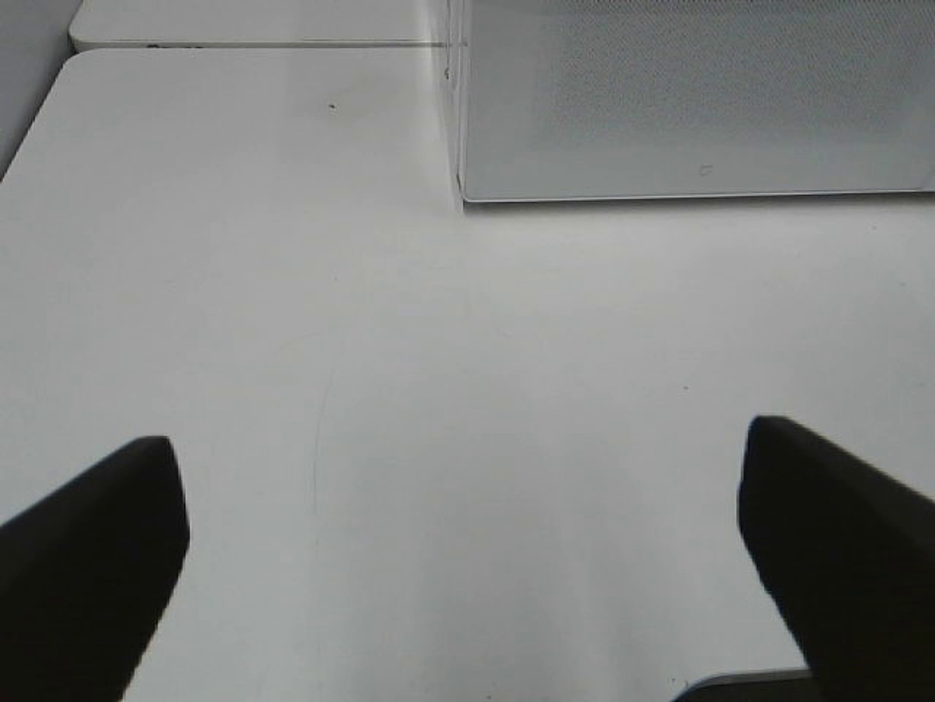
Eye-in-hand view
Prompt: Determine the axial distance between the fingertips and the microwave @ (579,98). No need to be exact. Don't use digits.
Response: Thirty-nine centimetres.

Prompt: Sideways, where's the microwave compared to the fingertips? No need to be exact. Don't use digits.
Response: Right eight centimetres.

